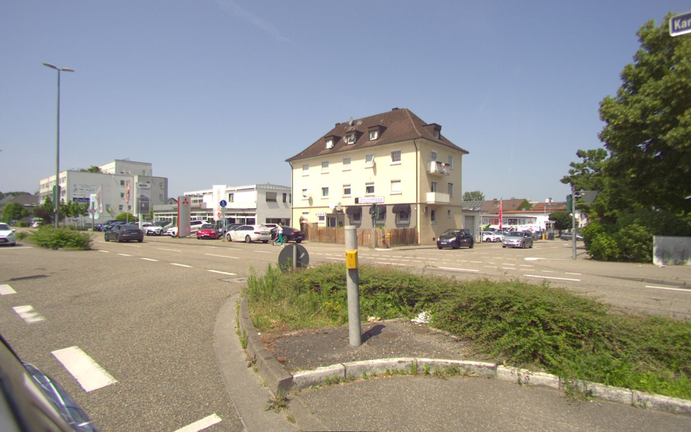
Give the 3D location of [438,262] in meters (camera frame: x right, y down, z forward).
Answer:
(4.63, 2.19, 16.84)

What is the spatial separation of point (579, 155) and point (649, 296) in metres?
35.0

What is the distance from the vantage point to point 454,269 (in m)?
13.8

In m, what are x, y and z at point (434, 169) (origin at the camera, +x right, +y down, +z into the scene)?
(8.78, -4.16, 33.49)

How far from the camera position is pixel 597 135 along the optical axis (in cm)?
1582

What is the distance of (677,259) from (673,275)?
2416 mm

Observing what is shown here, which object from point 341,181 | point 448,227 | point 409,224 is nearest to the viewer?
point 409,224

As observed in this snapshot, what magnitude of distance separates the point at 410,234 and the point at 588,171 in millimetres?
20598

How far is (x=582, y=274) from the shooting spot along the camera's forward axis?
12.8 meters

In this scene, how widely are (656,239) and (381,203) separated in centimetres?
2377

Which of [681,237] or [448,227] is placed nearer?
[681,237]

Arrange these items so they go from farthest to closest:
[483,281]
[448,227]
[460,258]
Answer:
[448,227] > [460,258] > [483,281]

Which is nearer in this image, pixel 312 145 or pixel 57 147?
pixel 57 147

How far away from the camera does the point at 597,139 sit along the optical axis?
15932 millimetres

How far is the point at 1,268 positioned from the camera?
38.5 feet

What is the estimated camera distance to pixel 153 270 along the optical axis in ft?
37.2

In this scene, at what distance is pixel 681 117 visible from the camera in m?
11.4

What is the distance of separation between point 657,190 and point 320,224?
3156 centimetres

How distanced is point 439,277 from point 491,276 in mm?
1823

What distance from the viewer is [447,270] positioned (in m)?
13.3

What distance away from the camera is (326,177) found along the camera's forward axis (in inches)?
1623

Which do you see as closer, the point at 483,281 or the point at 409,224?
the point at 483,281

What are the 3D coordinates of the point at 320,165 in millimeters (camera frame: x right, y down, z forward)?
(-2248, -5636, 42029)
